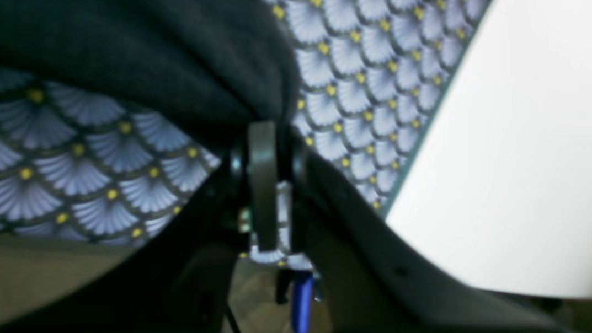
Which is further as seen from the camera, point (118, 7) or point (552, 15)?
point (552, 15)

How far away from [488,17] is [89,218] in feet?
1.112

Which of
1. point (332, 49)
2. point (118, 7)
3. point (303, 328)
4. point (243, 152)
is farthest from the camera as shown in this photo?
point (303, 328)

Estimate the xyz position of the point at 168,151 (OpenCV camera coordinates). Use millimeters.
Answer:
(-77, -9, 177)

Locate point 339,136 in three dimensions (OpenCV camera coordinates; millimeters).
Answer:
(33, -23, 235)

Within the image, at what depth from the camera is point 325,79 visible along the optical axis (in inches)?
8.38

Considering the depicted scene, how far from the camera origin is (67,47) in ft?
0.394

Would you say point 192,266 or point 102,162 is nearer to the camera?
point 192,266

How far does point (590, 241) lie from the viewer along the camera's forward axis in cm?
67.2

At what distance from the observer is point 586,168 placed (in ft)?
1.700

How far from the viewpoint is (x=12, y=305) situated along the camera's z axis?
78.5cm

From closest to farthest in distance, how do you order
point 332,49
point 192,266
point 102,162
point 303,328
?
point 192,266, point 102,162, point 332,49, point 303,328

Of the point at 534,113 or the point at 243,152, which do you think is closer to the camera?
the point at 243,152

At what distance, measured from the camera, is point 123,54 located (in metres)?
0.126

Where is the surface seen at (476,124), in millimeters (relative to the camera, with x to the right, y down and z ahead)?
(182, -42, 315)

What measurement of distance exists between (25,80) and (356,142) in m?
0.207

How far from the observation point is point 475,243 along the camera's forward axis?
402 mm

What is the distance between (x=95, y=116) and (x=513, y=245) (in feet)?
1.823

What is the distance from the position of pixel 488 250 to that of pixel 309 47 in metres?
0.396

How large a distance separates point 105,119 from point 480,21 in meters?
0.296

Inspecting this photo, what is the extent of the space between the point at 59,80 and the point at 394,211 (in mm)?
276

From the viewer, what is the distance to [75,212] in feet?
0.525

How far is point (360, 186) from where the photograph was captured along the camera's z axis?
263 mm
